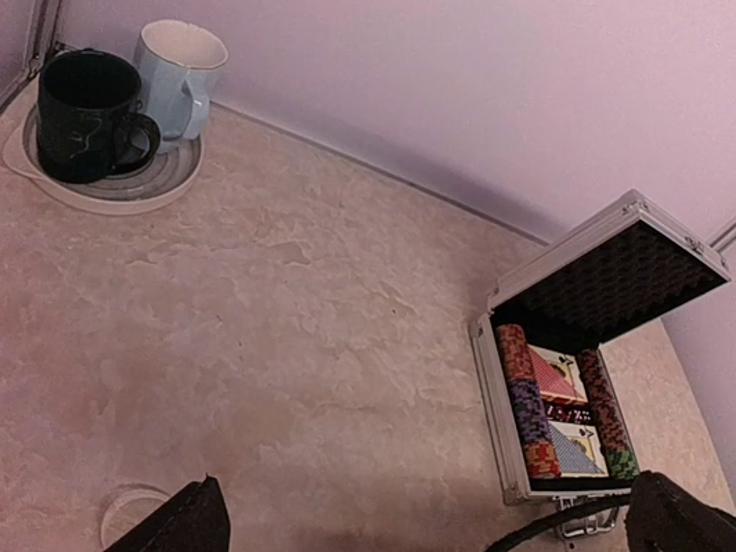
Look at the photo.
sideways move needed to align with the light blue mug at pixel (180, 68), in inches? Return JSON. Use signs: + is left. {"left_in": 7.6}
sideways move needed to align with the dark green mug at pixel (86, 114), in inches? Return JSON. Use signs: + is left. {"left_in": 9.7}
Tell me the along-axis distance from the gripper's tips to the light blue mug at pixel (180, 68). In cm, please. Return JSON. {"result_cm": 31.4}
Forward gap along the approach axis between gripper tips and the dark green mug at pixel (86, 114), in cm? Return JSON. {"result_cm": 25.0}
